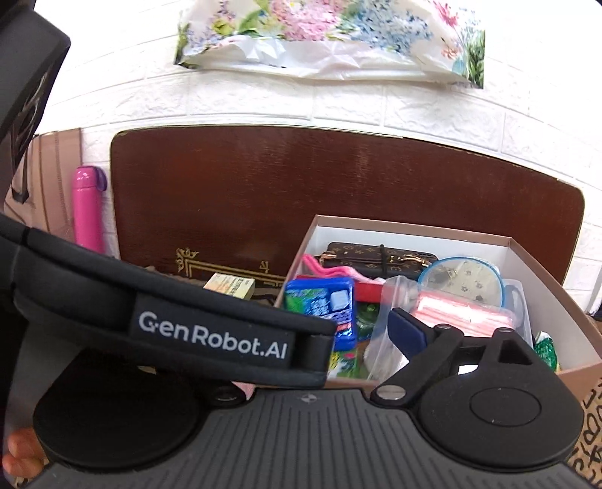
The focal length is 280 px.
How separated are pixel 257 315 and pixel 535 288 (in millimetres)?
361

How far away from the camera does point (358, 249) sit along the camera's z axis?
1.118 feet

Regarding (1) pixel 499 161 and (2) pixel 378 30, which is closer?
(2) pixel 378 30

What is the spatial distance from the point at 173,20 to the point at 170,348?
1.757 feet

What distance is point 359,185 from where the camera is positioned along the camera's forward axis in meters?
0.37

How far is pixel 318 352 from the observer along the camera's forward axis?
67 mm

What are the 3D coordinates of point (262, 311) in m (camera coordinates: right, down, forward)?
(-0.011, 0.016, 0.064)

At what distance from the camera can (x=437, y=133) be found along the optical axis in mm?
360

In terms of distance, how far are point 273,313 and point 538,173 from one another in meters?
0.45

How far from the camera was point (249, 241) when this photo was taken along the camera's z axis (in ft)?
1.40

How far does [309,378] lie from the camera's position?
2.61 inches

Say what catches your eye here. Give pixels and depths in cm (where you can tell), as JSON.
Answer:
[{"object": "blue pack", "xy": [324, 305], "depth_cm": 21.0}, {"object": "brown cardboard box", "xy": [555, 307]}, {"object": "pink bottle", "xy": [88, 211], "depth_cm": 42.3}]

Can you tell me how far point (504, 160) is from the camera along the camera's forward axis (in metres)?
0.32

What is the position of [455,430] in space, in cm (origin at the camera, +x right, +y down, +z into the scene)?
(2.9, 3.7, 4.1)

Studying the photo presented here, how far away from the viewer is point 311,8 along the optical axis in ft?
0.92

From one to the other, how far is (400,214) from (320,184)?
117 millimetres

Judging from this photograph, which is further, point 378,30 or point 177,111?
point 177,111
